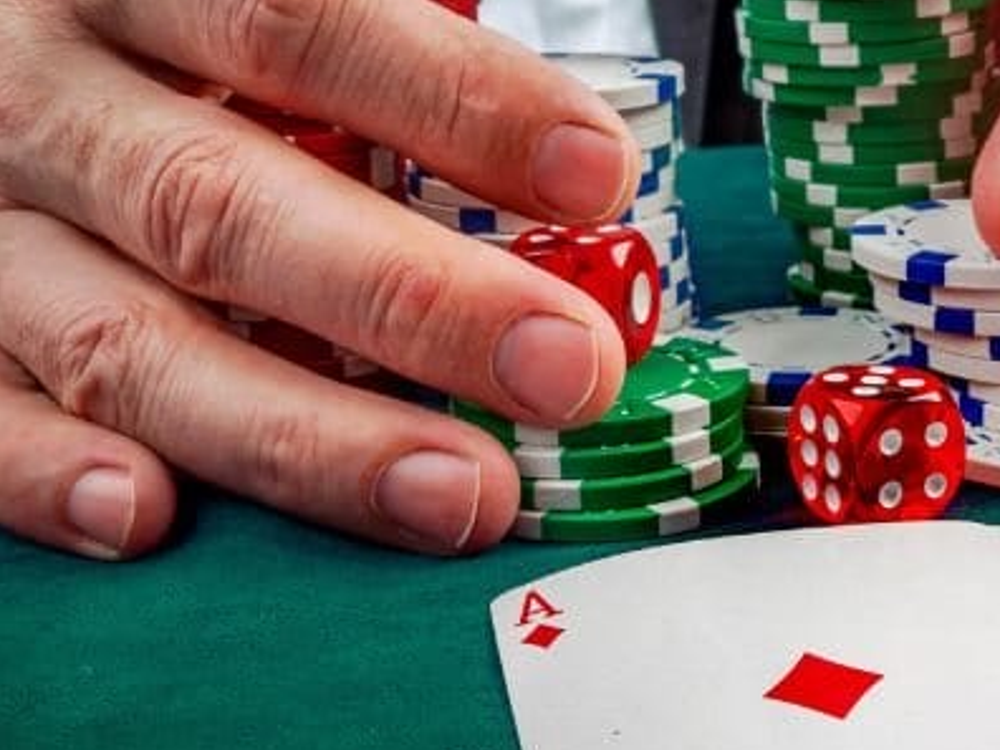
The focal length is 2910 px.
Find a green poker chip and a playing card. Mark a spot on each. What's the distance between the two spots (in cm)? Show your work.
Green poker chip: pixel (642, 400), depth ~ 36.3 cm
Playing card: pixel (827, 741), depth ~ 29.6 cm
Offset in the image plane ~ 3.7 cm
Depth offset = 36.3 - 29.6 = 6.7 cm
Total distance = sqrt(offset in the image plane**2 + depth offset**2) = sqrt(3.7**2 + 6.7**2) = 7.7 cm
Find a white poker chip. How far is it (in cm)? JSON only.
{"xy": [968, 253], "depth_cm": 39.0}
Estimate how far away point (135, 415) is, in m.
0.367
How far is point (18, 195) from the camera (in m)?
0.386
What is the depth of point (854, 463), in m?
0.355
